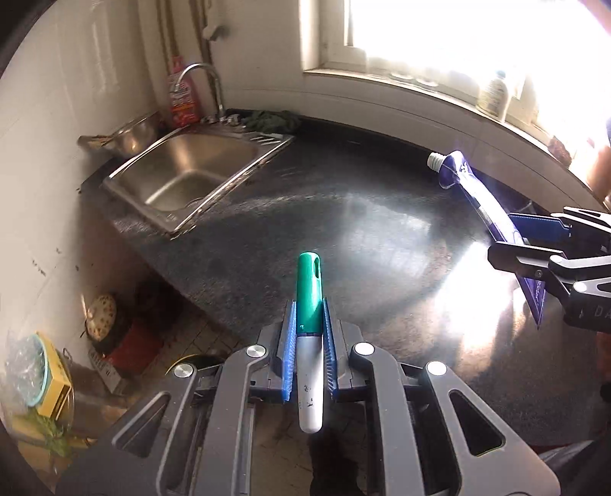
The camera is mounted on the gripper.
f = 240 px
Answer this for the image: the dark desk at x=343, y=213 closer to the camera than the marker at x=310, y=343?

nope

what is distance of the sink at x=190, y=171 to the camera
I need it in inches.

approximately 29.9 inches

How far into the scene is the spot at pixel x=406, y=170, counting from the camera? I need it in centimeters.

approximately 47.8 centimeters

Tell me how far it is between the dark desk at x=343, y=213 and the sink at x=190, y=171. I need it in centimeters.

approximately 65.5 centimeters

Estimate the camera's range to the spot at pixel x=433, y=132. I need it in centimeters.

approximately 43.8 centimeters

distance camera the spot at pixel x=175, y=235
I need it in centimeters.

approximately 36.2 centimeters

